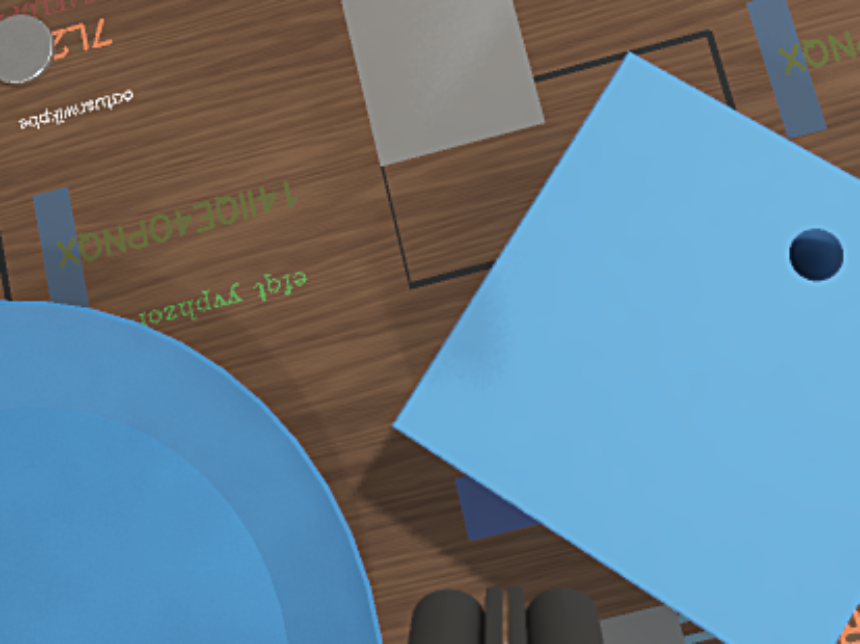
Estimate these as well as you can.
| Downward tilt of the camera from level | 79° |
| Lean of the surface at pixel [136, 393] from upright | 66° |
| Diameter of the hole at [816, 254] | 0.5 in |
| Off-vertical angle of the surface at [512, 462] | 90° |
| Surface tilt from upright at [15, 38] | 90° |
